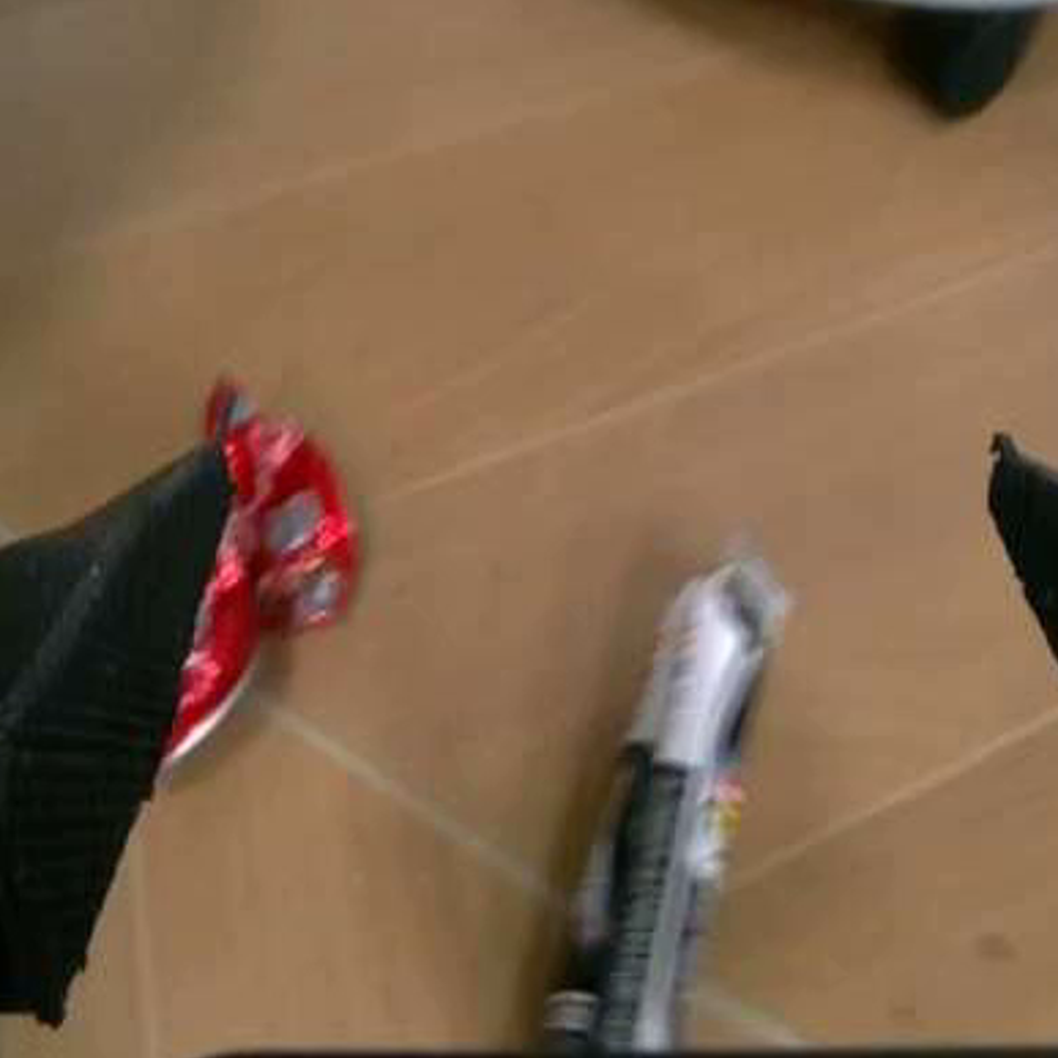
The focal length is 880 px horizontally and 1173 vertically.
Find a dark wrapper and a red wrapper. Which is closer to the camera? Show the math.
Dark wrapper: pixel (660, 805), depth: about 26.2 cm
Red wrapper: pixel (272, 537), depth: about 29.4 cm
Compare the depths: 26.2 < 29.4
Closer to the camera: dark wrapper
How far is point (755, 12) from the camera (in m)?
0.478
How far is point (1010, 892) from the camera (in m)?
0.288
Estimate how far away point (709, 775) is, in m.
0.266
